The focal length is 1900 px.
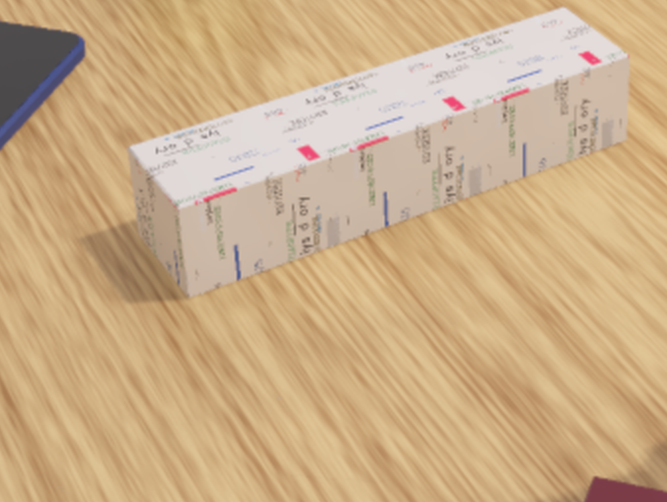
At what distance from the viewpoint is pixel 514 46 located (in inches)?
28.75

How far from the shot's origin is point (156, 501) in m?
0.599

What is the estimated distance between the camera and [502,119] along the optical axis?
2.319ft

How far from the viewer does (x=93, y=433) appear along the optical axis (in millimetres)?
625
